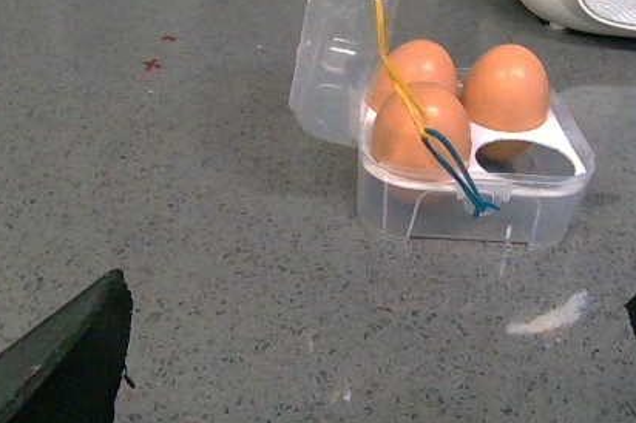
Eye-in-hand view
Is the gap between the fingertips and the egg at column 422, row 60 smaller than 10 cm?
No
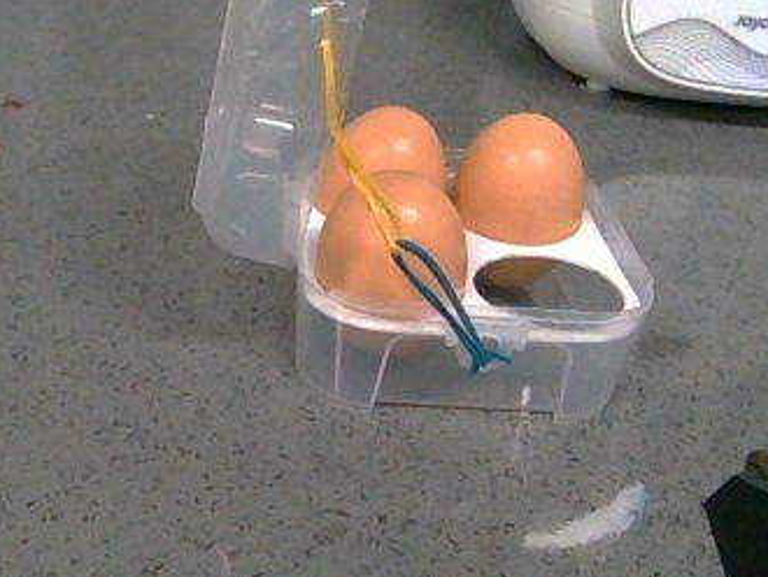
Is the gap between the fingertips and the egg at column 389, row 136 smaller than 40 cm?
Yes
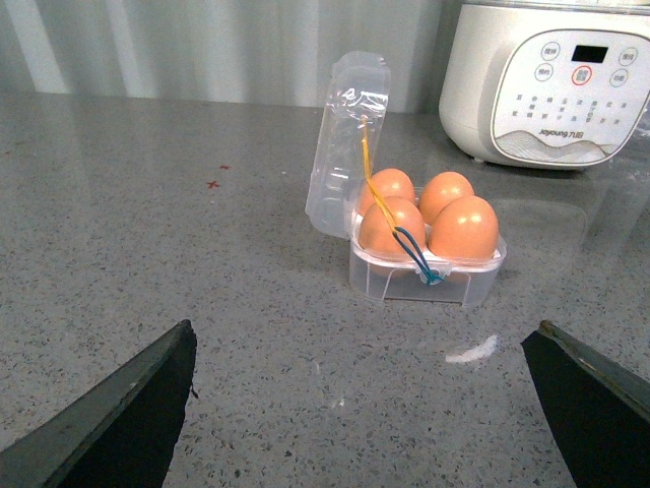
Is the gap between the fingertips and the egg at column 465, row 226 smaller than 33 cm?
Yes
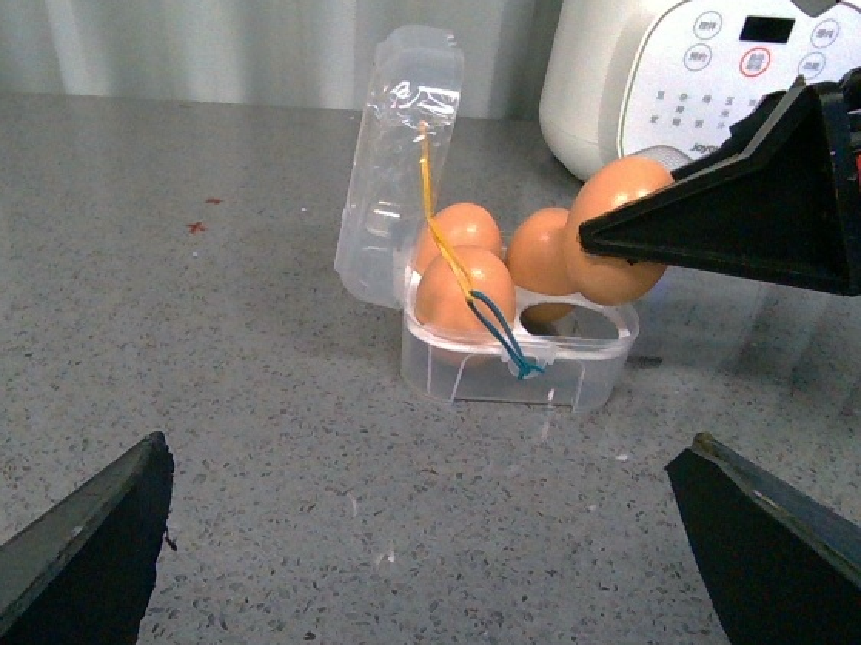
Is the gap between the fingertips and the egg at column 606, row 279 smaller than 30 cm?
Yes
